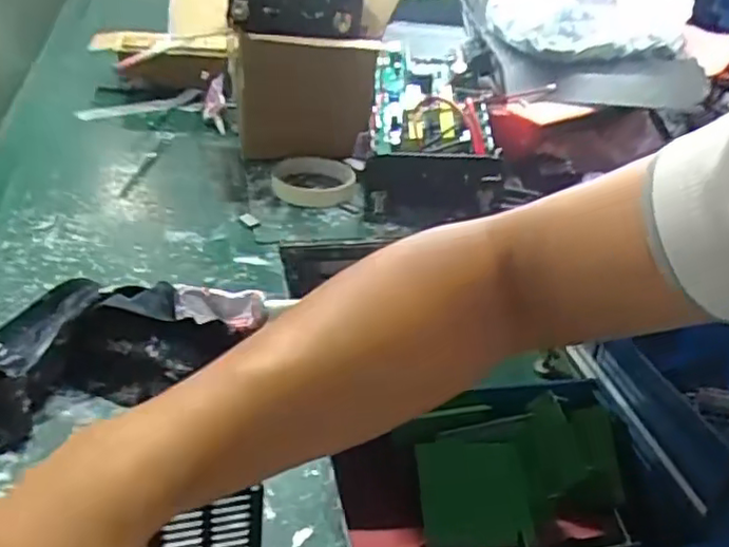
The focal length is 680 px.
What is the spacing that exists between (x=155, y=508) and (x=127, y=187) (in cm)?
50.2

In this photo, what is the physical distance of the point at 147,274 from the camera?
553 millimetres

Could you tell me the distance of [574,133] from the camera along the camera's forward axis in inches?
31.55

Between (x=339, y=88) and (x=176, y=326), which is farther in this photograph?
(x=339, y=88)

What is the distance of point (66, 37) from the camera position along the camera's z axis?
3.598ft

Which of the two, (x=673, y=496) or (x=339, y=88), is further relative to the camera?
(x=673, y=496)

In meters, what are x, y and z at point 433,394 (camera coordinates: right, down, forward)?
(0.033, 0.058, 0.332)

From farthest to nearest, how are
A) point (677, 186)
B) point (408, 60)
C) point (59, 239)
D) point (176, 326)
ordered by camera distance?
point (408, 60) → point (59, 239) → point (176, 326) → point (677, 186)

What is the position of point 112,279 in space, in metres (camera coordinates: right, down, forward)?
(-0.204, 0.005, 0.544)

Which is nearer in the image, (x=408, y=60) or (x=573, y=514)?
(x=408, y=60)

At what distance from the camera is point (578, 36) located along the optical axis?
2.642ft

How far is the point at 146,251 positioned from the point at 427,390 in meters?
0.339

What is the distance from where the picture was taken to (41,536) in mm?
203

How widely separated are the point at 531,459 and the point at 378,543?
0.268 m

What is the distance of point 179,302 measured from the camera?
1.563 ft

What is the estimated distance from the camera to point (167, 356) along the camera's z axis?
0.432 metres

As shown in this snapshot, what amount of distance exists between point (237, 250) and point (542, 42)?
1.477 feet

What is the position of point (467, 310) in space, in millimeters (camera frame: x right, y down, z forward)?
(49, 18, 326)

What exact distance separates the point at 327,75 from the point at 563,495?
2.492ft

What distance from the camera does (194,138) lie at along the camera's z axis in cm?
79.8

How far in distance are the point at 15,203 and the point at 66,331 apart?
0.840ft

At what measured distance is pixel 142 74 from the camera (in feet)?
2.822

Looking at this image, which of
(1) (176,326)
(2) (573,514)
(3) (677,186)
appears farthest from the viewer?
(2) (573,514)
